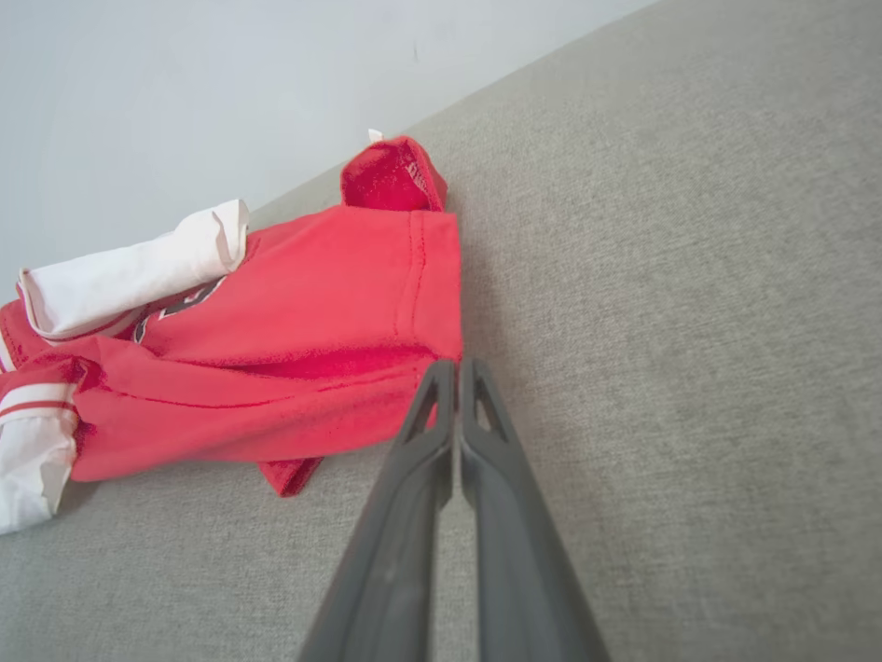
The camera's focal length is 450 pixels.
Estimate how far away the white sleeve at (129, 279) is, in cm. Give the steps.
Real size ≈ 13.0 cm
Opposite edges: (27, 313), (245, 241)
Apparent size = sqrt((245 - 27)^2 + (313 - 241)^2) = 230 px
Distance = focal length * real size / apparent size = 450 * 13.0 / 230 = 25.4 cm
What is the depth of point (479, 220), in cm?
19.4
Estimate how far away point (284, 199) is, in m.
0.350
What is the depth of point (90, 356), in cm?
22.9
